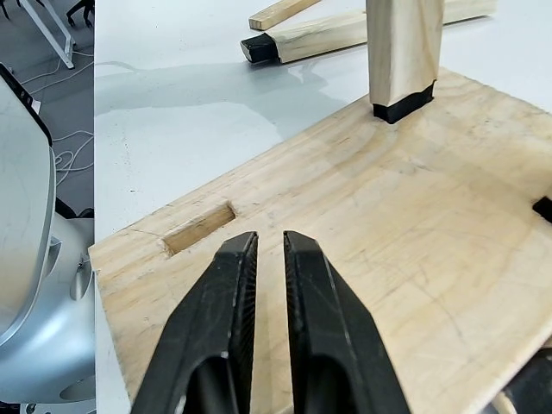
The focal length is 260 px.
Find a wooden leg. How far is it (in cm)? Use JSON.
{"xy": [405, 29], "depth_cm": 13.6}
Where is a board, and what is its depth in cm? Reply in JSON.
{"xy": [415, 204], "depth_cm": 13.1}
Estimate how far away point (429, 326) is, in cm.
9.9
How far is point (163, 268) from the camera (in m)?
0.131
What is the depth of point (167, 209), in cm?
15.9
